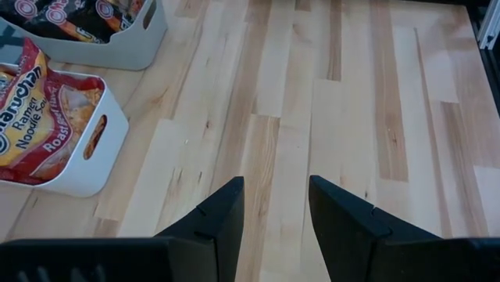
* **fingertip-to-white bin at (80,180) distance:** 27.4 centimetres
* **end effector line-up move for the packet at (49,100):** left: 23.4 centimetres, up: 0.6 centimetres
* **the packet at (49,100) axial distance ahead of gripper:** 17.7 centimetres
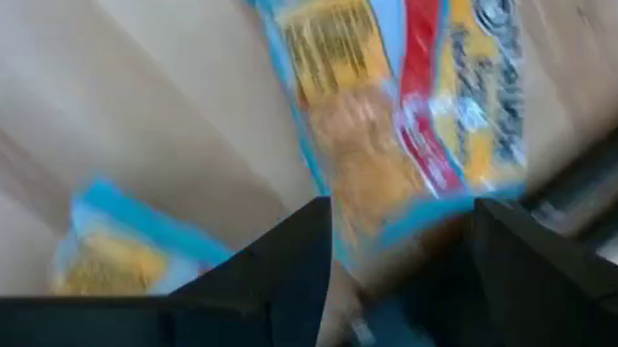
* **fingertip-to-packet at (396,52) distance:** 7.7 centimetres
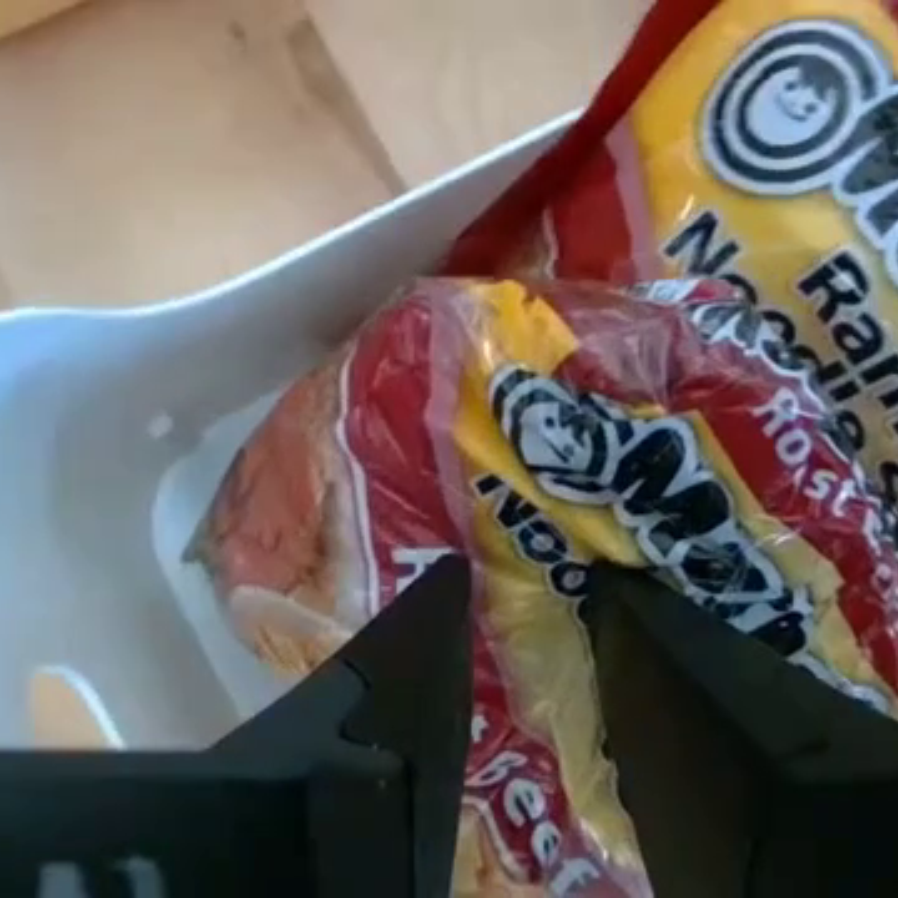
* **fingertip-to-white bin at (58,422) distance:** 8.5 centimetres
